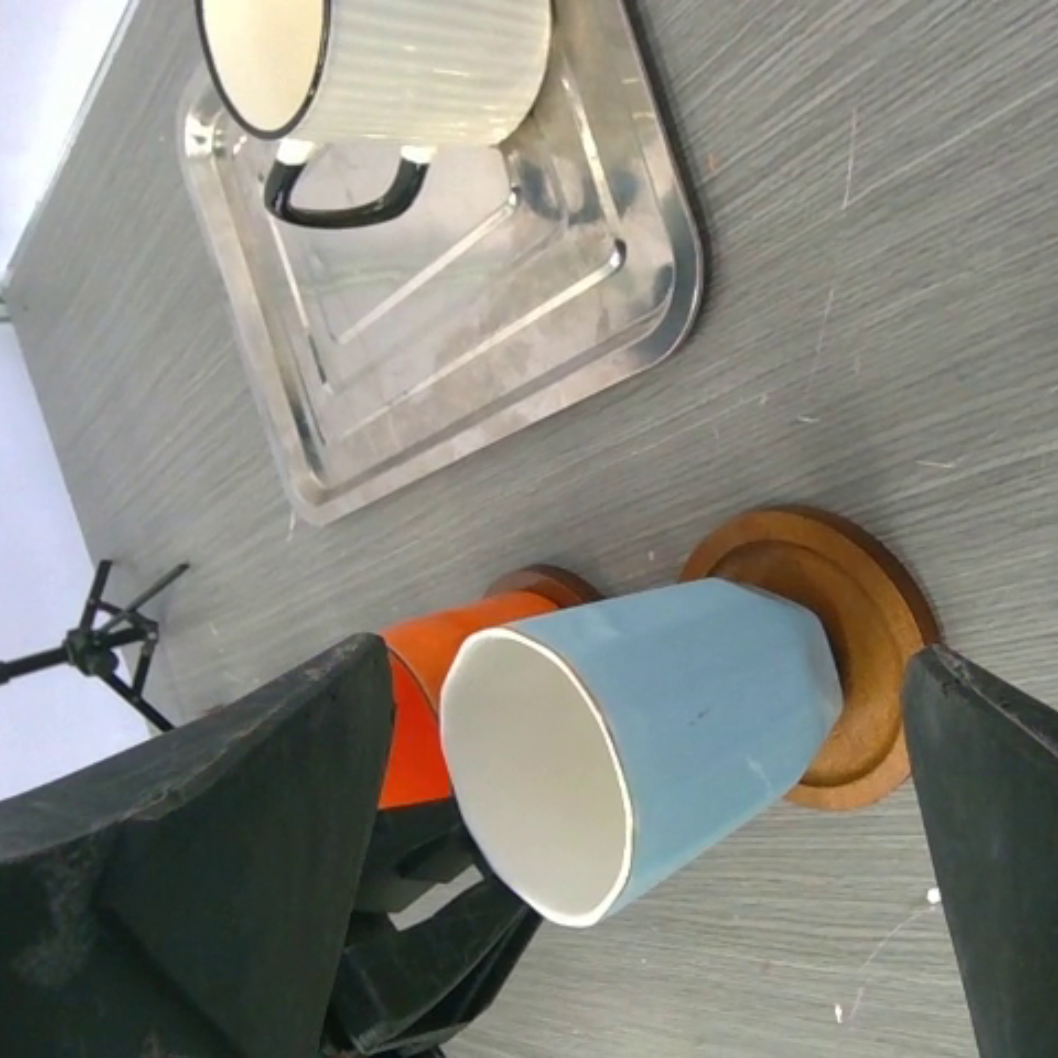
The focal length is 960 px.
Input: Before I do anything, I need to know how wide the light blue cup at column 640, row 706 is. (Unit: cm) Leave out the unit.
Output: 7.5
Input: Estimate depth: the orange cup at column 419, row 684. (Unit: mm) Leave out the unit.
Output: 350
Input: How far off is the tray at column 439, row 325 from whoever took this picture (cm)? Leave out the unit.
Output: 44.3
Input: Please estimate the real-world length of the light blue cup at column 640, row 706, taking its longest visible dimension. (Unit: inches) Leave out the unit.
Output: 4.8
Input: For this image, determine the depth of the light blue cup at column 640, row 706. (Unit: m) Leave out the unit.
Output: 0.245
